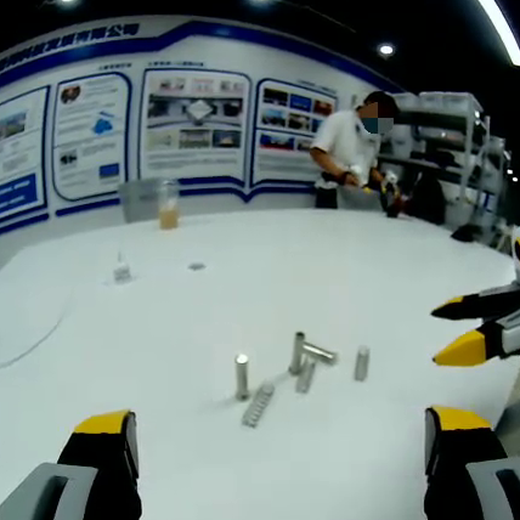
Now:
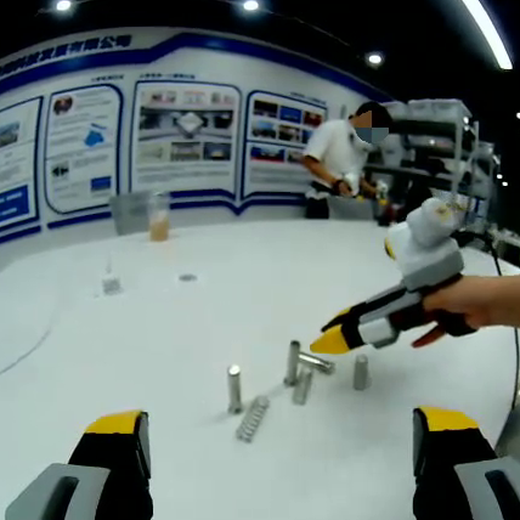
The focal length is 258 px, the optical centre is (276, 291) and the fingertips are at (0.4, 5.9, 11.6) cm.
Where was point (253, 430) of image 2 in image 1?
[258, 416]
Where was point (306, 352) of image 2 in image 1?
[310, 343]
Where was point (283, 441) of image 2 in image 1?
[286, 427]
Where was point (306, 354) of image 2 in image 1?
[310, 344]
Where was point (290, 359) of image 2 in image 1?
[295, 349]
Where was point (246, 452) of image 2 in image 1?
[250, 438]
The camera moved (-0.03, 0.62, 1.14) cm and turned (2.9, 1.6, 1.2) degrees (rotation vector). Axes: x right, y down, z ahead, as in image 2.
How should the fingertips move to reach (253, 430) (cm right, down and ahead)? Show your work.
Match in image 1: (258, 416)
Lens distortion: too large to triangulate
Estimated depth ≈ 22.4 cm
Right of the camera ≈ -2.3 cm
Down from the camera ≈ 13.5 cm
Offset = (right, down, depth) − fingertips = (-2.3, 13.5, 22.4) − (0.4, 5.9, 11.6) = (-2.7, 7.6, 10.8) cm
Between the fingers? no
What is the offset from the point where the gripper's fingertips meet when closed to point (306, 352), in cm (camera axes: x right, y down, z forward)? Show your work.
Match in image 1: (310, 343)
Lens distortion: small
Corrected for the turn = (310, 343) rotated by (-2.9, -1.6, -1.2) degrees = (304, 356)
Shift in y = 356 − 352 = 4 px, too small to triangulate
Estimated depth ≈ 33.0 cm
Right of the camera ≈ 3.9 cm
Down from the camera ≈ 8.0 cm
Offset = (right, down, depth) − fingertips = (3.9, 8.0, 33.0) − (0.4, 5.9, 11.6) = (3.5, 2.1, 21.4) cm
Between the fingers? no
